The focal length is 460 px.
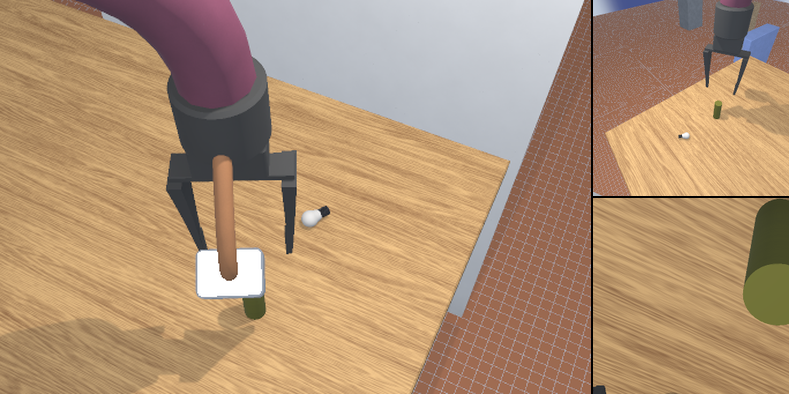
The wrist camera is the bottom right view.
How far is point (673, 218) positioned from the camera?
0.219m

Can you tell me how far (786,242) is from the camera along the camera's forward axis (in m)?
0.160

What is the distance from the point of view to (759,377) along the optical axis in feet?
0.838

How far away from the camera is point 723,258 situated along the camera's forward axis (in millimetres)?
224
